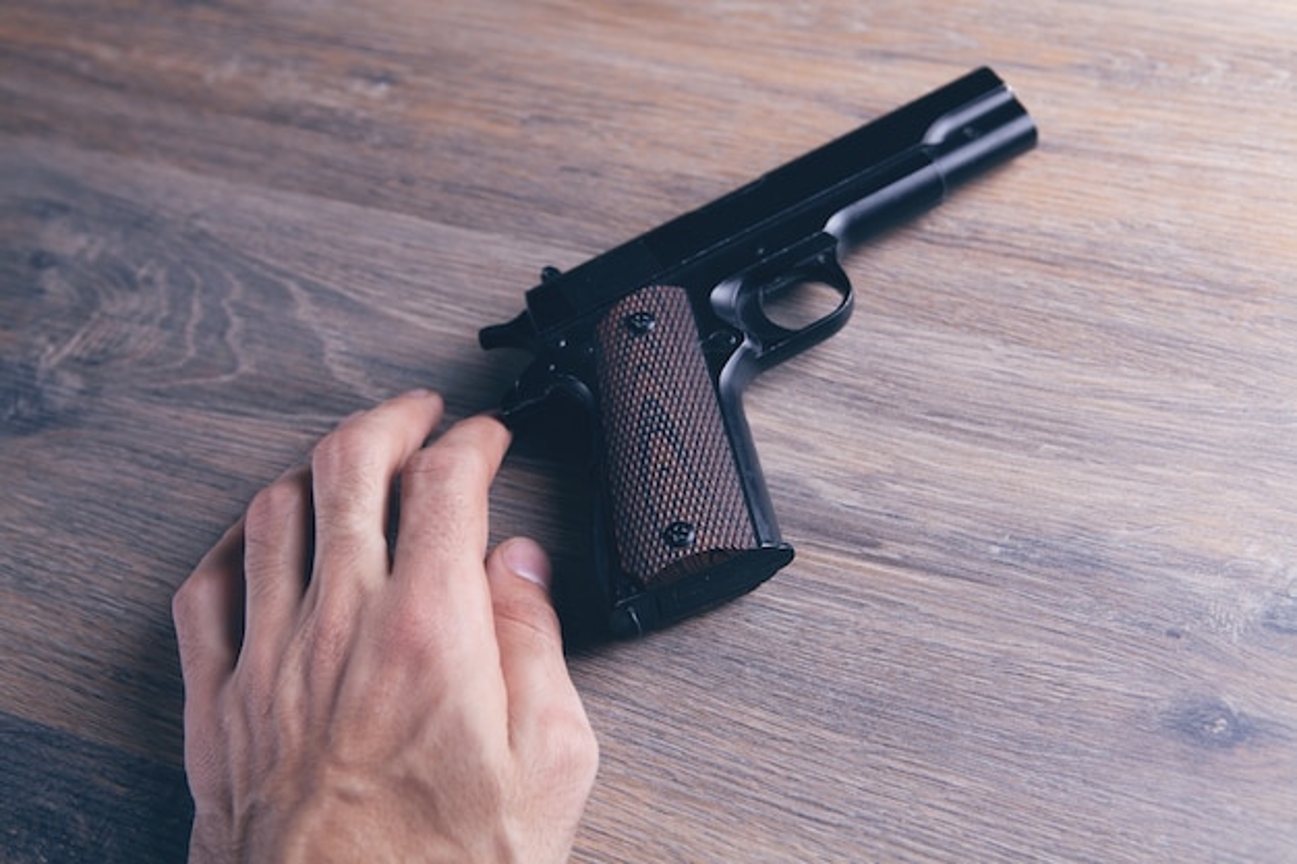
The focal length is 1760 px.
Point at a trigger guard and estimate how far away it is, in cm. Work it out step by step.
Position in the image: (777, 334)
Endpoints: (746, 334), (848, 278)
Span in pixels = sqrt((848 - 746)^2 + (334 - 278)^2) = 116 px
Actual span ≈ 3.9 cm
Depth = focal length * actual span / span in pixels = 1760 * 3.9 / 116 = 59.2 cm
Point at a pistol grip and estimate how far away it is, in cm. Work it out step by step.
Position in the image: (674, 465)
Endpoints: (641, 291), (703, 606)
Span in pixels = sqrt((703 - 641)^2 + (606 - 291)^2) = 321 px
Actual span ≈ 10.0 cm
Depth = focal length * actual span / span in pixels = 1760 * 10.0 / 321 = 54.8 cm
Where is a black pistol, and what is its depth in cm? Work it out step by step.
Position in the image: (719, 334)
Endpoints: (562, 608), (981, 69)
Span in pixels = sqrt((981 - 562)^2 + (608 - 69)^2) = 683 px
Actual span ≈ 22.6 cm
Depth = focal length * actual span / span in pixels = 1760 * 22.6 / 683 = 58.2 cm
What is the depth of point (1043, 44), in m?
0.663
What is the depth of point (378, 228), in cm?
66.1
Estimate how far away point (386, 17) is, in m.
0.723
